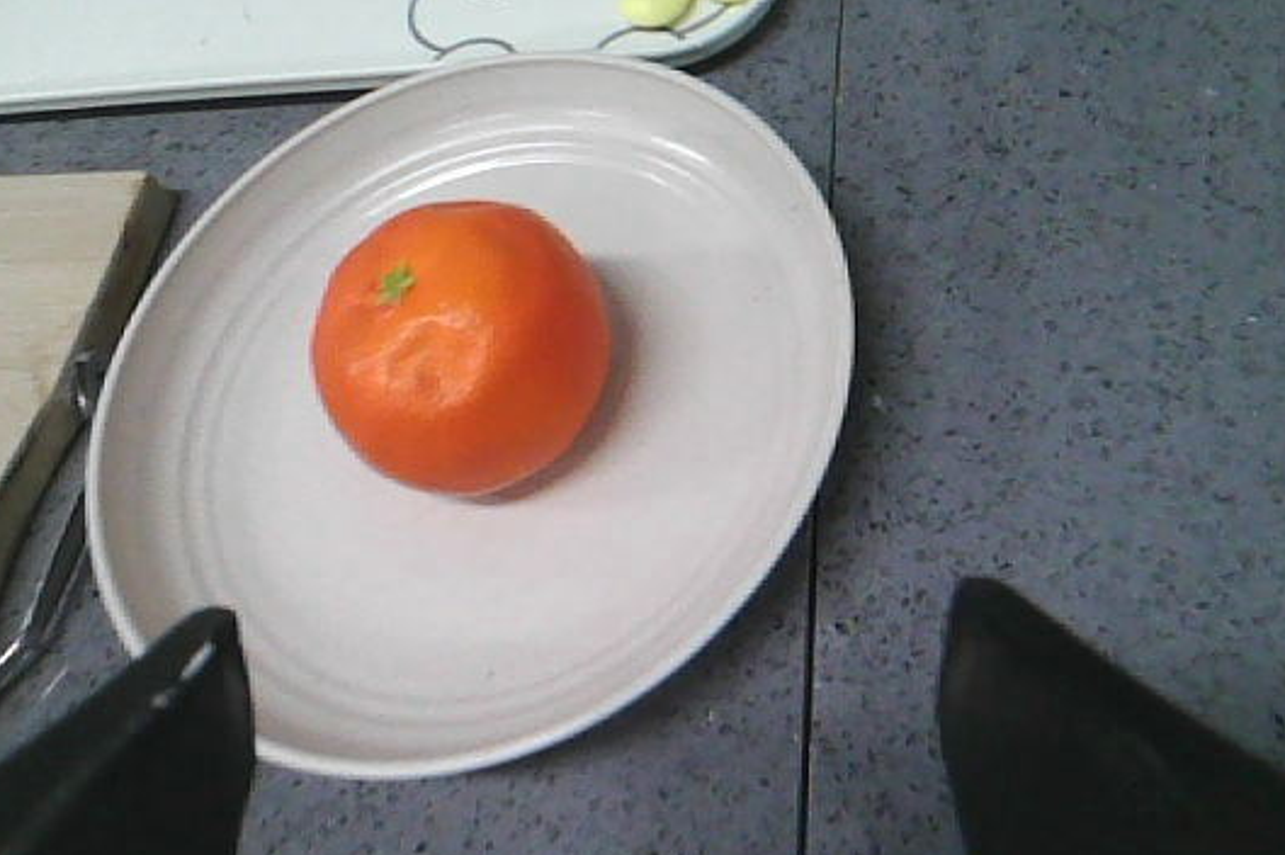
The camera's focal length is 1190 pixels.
The width across the orange works out to 6.9 centimeters.
The scene depth at the plate located at (428, 637) is 27.8 centimeters.
